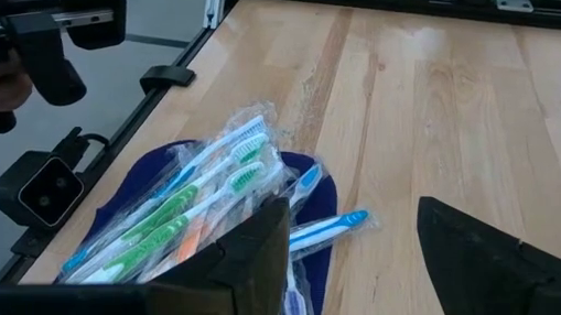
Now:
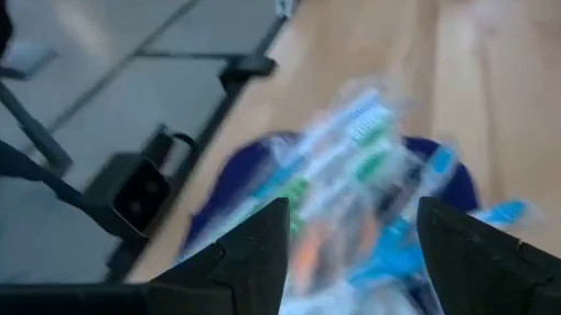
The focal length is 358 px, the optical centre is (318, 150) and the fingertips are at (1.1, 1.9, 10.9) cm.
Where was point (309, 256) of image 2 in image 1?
[190, 248]
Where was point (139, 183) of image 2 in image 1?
[49, 179]
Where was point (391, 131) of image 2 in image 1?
[266, 151]
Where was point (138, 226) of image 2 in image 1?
[46, 218]
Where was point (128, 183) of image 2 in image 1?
[38, 179]
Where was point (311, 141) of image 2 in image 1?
[206, 154]
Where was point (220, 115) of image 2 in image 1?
[138, 120]
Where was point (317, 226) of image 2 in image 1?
[201, 225]
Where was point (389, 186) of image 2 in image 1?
[267, 194]
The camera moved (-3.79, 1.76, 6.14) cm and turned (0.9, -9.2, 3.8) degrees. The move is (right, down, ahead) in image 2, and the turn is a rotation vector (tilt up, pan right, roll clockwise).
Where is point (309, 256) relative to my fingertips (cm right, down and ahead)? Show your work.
Match in image 1: (190, 248)
Lens distortion: small
With the camera's turn undone = (190, 248) rotated by (-0.9, 9.2, -3.8) degrees = (258, 256)
Parallax in x = 258 − 309 = -51 px
Pixels from centre = 258 − 318 = -60 px
Depth = (focal length × move right − pixels from centre × move ahead) ÷ parallax = (358 × (-3.79) − (-60) × 6.14) ÷ (-51) = (-1356.82 − (-368.4)) ÷ (-51) = -988.42 ÷ (-51) = 19.4 cm
Right of the camera = (x − centre x) × depth ÷ focal length = (309 − 318) × 19.4 ÷ 358 = -0.5 cm
Down from the camera = (y − centre y) × depth ÷ focal length = (256 − 150) × 19.4 ÷ 358 = 5.7 cm
Offset = (right, down, depth) − fingertips = (-0.5, 5.7, 19.4) − (1.1, 1.9, 10.9) = (-1.6, 3.8, 8.5) cm
Would the fingertips close on that exact spot? no
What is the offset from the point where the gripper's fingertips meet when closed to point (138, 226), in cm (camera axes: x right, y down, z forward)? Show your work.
Match in image 1: (46, 218)
Lens distortion: small
With the camera's turn undone = (46, 218) rotated by (-0.9, 9.2, -3.8) degrees = (131, 231)
Parallax in x = 131 − 138 = -7 px, too small to triangulate
Estimated depth ≈ 23.6 cm
Right of the camera ≈ -12.0 cm
Down from the camera ≈ 5.1 cm
Offset = (right, down, depth) − fingertips = (-12.0, 5.1, 23.6) − (1.1, 1.9, 10.9) = (-13.1, 3.2, 12.7) cm
Would the fingertips close on that exact spot? no
